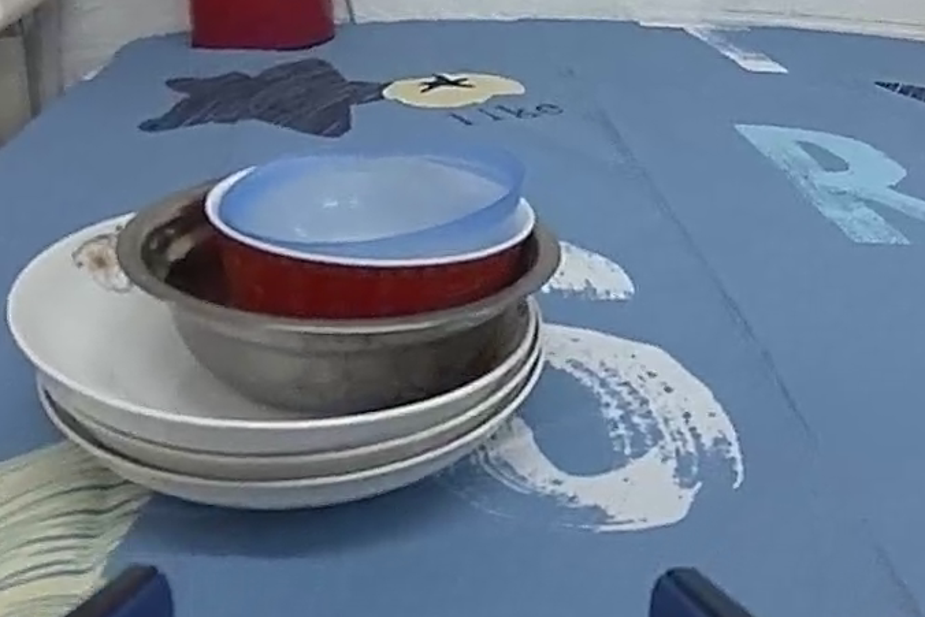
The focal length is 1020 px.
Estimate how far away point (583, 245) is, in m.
0.499
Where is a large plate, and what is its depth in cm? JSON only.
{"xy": [107, 345], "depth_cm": 34.8}
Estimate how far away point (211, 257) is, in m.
0.340
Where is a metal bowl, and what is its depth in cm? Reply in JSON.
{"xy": [297, 363], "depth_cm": 30.0}
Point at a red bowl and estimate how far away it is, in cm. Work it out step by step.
Location: (266, 283)
Edge pixels: (224, 274), (512, 281)
Size in pixels = √((512 − 224)² + (281 − 274)²) = 288 px
Actual size ≈ 9.1 cm
Distance = focal length × actual size / size in pixels = 1020 × 9.1 / 288 = 32.2 cm
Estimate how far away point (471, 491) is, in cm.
32.9
